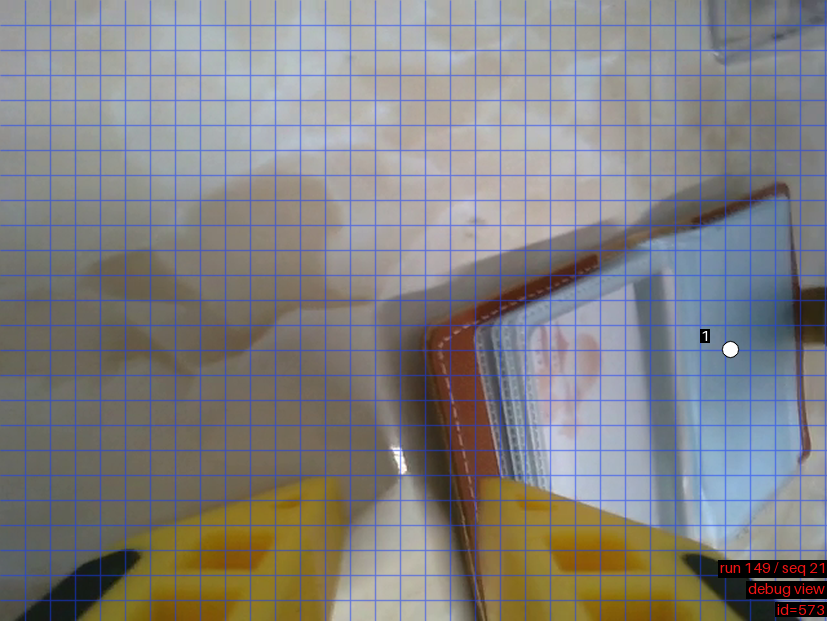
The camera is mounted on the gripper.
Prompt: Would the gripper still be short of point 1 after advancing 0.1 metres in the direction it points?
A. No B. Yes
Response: A.

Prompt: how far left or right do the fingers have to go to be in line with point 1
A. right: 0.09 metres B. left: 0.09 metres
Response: A.

